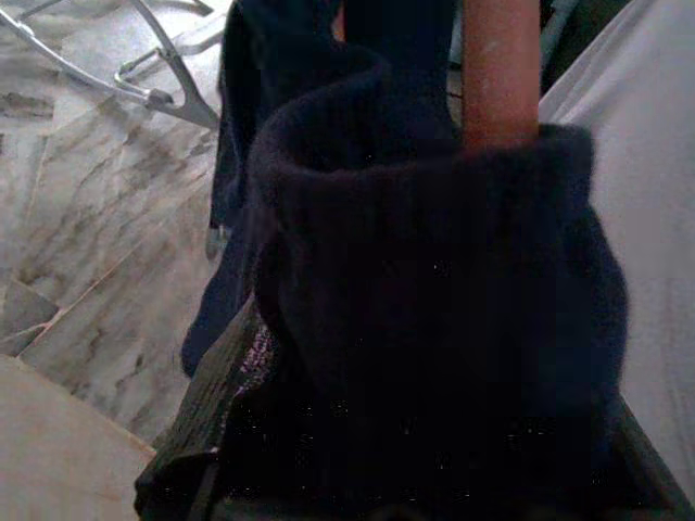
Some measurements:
Q: What's the z-distance of the pink stem at (500, 65) from the camera?
A: The depth is 0.060m.
Q: Who's closer to the camera, the spot at pixel (196, 186) or the spot at pixel (156, 423)?
A: Should be the spot at pixel (156, 423).
Q: what depth is the spot at pixel (73, 181) at
A: Roughly 0.844m.
Q: please estimate depth for the spot at pixel (65, 205)
A: Roughly 0.817m.
Q: Checking: how far is the spot at pixel (144, 434) from my camera right now?
A: I'd say 0.654m.
